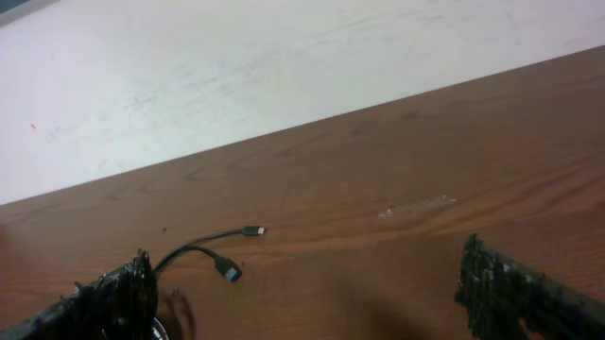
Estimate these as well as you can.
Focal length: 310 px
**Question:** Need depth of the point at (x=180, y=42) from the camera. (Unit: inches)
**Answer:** 22.2 inches from the camera.

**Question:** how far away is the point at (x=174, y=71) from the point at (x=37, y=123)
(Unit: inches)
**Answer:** Roughly 14.6 inches in a straight line.

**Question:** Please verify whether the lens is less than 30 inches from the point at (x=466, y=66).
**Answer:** Yes

